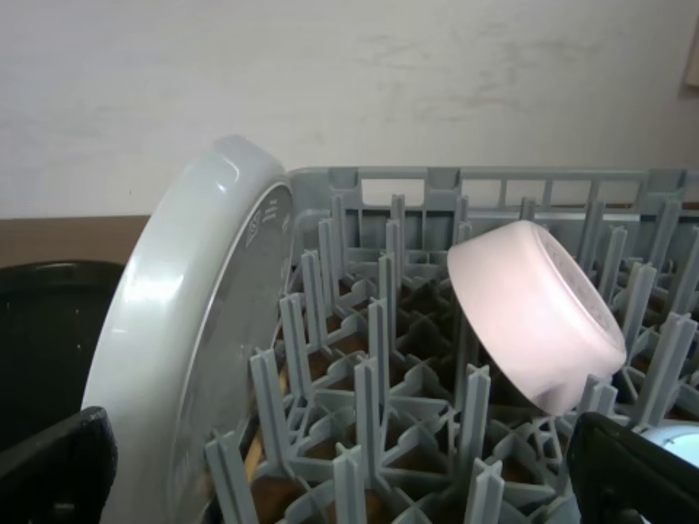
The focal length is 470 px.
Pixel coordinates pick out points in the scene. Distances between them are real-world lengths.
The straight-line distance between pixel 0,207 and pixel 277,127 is 17 in.
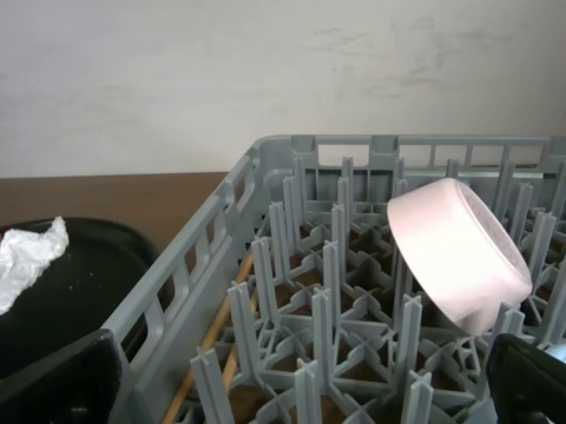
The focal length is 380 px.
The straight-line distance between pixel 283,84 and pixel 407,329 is 18 in.
